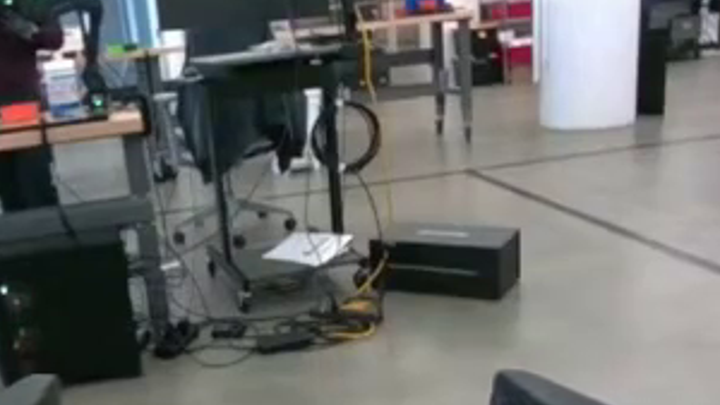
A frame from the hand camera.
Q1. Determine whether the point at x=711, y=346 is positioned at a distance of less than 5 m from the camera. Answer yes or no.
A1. Yes.

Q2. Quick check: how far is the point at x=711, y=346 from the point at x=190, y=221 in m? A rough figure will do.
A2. 1.9

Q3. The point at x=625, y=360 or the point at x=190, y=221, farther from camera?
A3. point at x=190, y=221

